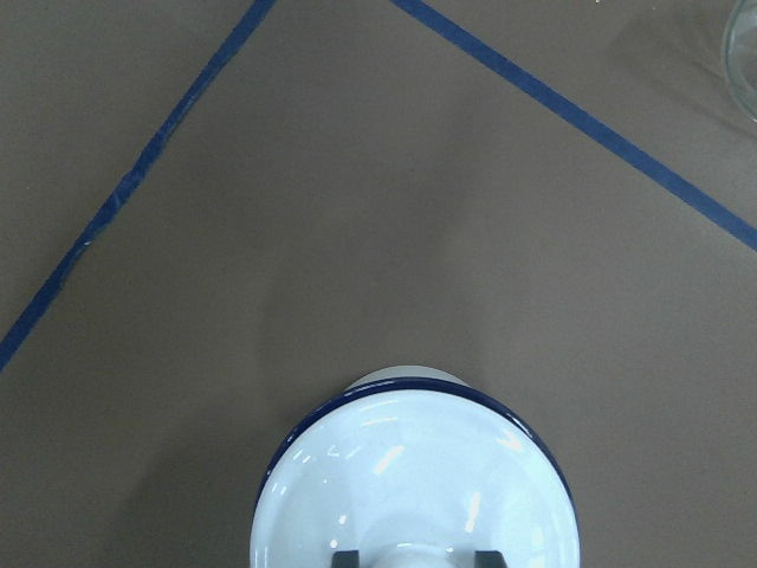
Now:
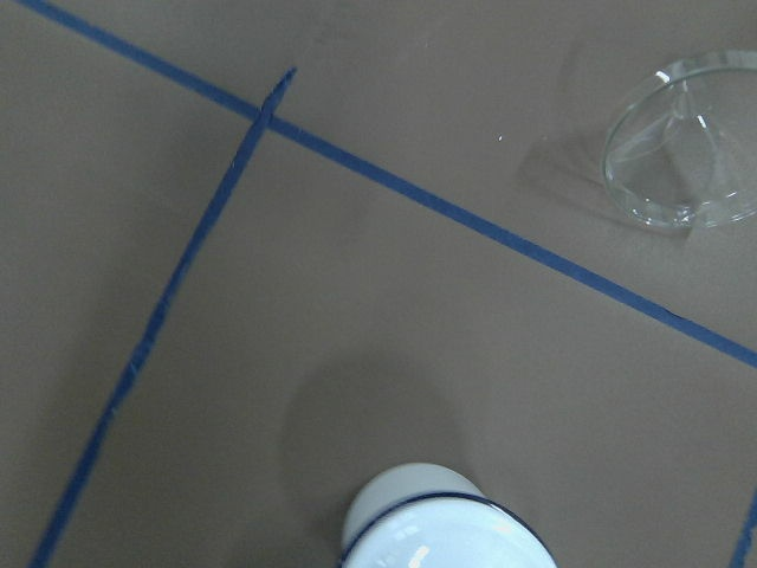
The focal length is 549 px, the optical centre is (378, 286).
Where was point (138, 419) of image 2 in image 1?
[113, 258]
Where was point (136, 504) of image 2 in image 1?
[93, 352]
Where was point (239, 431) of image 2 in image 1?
[221, 292]
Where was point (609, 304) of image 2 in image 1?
[699, 224]
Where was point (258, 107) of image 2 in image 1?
out of view
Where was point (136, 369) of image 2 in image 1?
[120, 202]
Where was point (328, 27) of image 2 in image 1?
out of view
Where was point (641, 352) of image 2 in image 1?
[729, 290]
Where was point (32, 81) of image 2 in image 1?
out of view
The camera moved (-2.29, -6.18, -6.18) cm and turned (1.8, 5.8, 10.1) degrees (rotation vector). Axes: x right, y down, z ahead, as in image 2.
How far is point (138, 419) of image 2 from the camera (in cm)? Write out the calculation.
In image 1: (113, 258)
Lens distortion: small
Without the rotation = (113, 258) rotated by (-1.8, -5.8, -10.1) degrees = (42, 329)
Parallax in x = 42 − 138 = -96 px
Pixels from centre = 42 − 378 = -336 px
Depth = (focal length × move right − pixels from centre × move ahead) / parallax = (549 × (-2.29) − (-336) × (-6.18)) / (-96) = (-1257.21 − 2076.48) / (-96) = -3333.69 / (-96) = 34.7 cm
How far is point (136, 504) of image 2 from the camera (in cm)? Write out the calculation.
In image 1: (93, 352)
Lens distortion: small
Without the rotation = (93, 352) rotated by (-1.8, -5.8, -10.1) degrees = (36, 431)
Parallax in x = 36 − 136 = -100 px
Pixels from centre = 36 − 378 = -342 px
Depth = (focal length × move right − pixels from centre × move ahead) / parallax = (549 × (-2.29) − (-342) × (-6.18)) / (-100) = (-1257.21 − 2113.56) / (-100) = -3370.77 / (-100) = 33.7 cm
